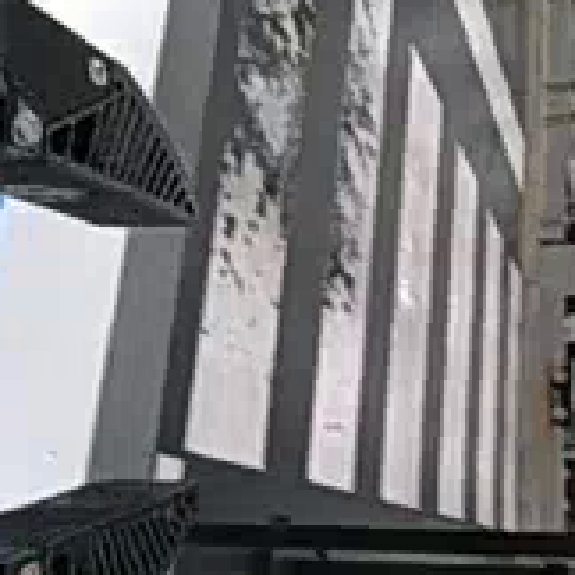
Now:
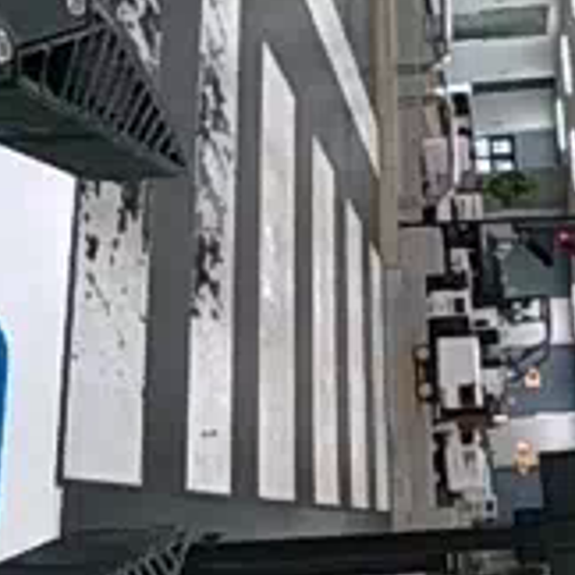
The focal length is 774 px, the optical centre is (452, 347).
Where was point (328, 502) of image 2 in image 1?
[452, 515]
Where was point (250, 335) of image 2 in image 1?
[382, 334]
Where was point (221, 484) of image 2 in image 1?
[344, 481]
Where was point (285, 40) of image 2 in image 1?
[435, 49]
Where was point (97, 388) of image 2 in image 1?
[225, 366]
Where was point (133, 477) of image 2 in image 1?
[255, 460]
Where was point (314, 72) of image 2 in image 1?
[463, 83]
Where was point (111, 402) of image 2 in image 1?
[238, 382]
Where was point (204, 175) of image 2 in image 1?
[346, 170]
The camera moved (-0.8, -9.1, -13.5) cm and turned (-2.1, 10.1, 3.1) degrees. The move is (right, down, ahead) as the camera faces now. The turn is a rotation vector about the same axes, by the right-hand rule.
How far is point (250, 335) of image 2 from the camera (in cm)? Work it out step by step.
Same point in image 1: (382, 334)
Lens distortion: small
Without the rotation = (382, 334) rotated by (2.1, -10.1, -3.1) degrees = (239, 312)
Disparity in y = 312 − 335 = -23 px
Pixels from centre = 312 − 347 = -35 px
Depth = (focal length × move down − pixels from centre × move ahead) / disparity = (774 × (-9.1) − (-35) × (-13.5)) / (-23) = (-7043.4 − 472.5) / (-23) = -7515.9 / (-23) = 326.8 cm
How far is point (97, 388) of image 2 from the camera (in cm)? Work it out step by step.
Same point in image 1: (225, 366)
Lens distortion: small
Without the rotation = (225, 366) rotated by (2.1, -10.1, -3.1) degrees = (68, 355)
Disparity in y = 355 − 388 = -33 px
Pixels from centre = 355 − 347 = 8 px
Depth = (focal length × move down − pixels from centre × move ahead) / disparity = (774 × (-9.1) − 8 × (-13.5)) / (-33) = (-7043.4 − (-108)) / (-33) = -6935.4 / (-33) = 210.2 cm
